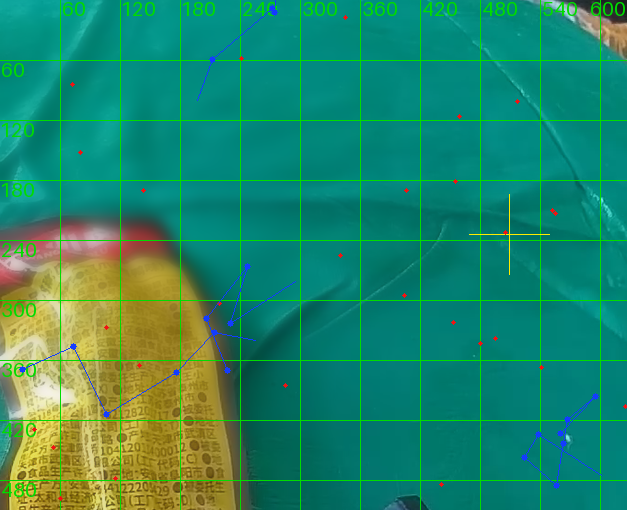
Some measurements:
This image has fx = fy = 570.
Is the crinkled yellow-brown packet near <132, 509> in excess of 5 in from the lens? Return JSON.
{"answer": false}
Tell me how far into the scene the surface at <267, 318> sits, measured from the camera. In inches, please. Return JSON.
{"answer_in": 5.9}
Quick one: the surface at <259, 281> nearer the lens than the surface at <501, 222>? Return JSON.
{"answer": true}
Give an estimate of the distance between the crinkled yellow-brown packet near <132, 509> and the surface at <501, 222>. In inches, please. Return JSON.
{"answer_in": 6.4}
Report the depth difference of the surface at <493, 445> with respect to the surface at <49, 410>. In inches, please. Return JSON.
{"answer_in": 1.1}
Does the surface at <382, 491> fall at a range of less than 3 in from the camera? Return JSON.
{"answer": false}
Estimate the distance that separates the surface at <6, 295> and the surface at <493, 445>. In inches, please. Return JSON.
{"answer_in": 5.2}
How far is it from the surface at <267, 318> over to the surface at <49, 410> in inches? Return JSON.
{"answer_in": 2.5}
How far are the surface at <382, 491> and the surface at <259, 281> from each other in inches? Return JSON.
{"answer_in": 2.7}
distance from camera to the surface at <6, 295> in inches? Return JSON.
{"answer_in": 5.3}
